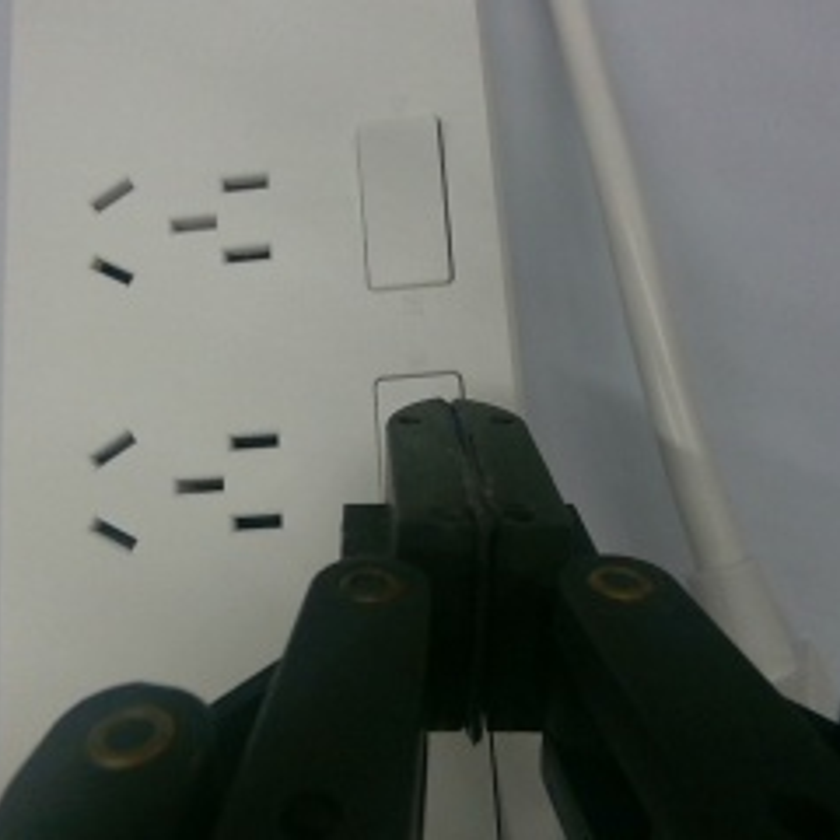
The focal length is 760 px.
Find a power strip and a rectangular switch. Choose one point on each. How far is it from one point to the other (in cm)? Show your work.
Power strip: pixel (260, 295), depth ≈ 12.3 cm
Rectangular switch: pixel (400, 145), depth ≈ 12.5 cm
Offset across the image ≈ 3.4 cm
Depth offset = 12.5 - 12.3 = 0.2 cm
Distance = √(offset across the image² + depth offset²) = √(3.4² + 0.2²) = 3.4 cm
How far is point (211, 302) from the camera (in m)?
0.124
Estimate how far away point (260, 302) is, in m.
0.123
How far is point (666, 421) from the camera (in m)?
0.111
